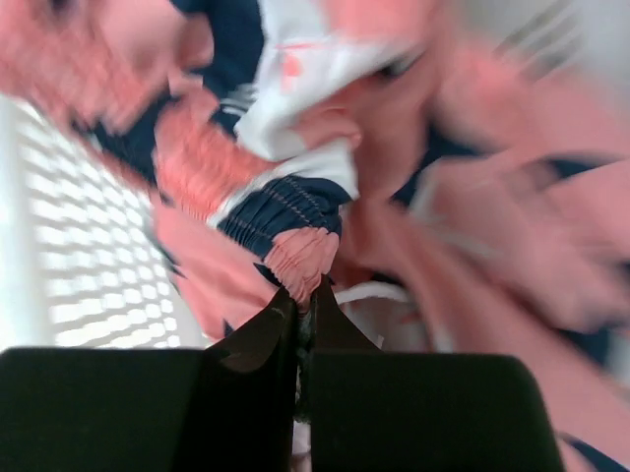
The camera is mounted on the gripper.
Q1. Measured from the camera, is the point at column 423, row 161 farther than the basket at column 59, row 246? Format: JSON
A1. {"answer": false}

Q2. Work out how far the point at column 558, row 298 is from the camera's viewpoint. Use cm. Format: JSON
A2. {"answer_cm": 18.4}

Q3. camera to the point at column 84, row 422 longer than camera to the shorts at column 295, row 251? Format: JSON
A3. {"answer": false}

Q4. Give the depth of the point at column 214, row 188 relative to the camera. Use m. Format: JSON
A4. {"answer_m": 0.136}

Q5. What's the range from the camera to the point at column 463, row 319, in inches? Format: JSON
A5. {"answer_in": 7.4}

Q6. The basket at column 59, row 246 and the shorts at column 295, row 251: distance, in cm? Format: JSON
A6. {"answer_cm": 20.5}

